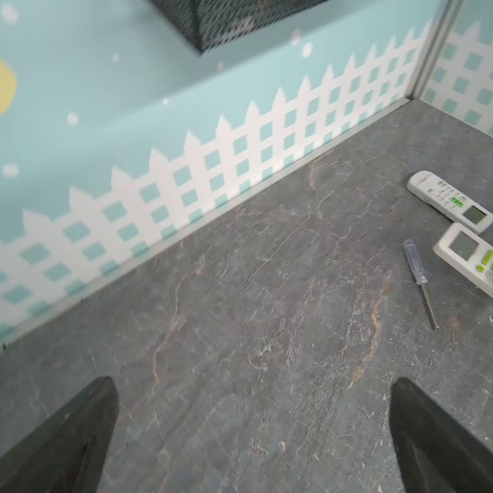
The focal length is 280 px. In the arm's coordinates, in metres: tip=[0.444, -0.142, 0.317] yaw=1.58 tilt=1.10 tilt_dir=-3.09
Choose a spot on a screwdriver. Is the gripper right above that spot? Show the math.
Screwdriver: pixel (418, 282)
Going straight down, the gripper lands at: (266, 439)
Error right in the image ~ 0.248 m
Error up in the image ~ 0.190 m
Image right, in the arm's axes = (cos(yaw), sin(yaw)) = (cos(1.58), sin(1.58)) = (-0.009, 1.000)
Image up, in the arm's axes = (-sin(yaw), cos(yaw)) = (-1.000, -0.009)
Move = error right * image right + error up * image up = 0.248 * (-0.009, 1.000) + 0.190 * (-1.000, -0.009) = (-0.192, 0.246) m
Goal = tip + move = (0.444, -0.142) + (-0.192, 0.246) = (0.252, 0.104) m
Distance to move = sqrt((-0.192)**2 + 0.246**2) = 0.312 m
Lined up (within 0.02 m)? 0.312 >= 0.02, so no
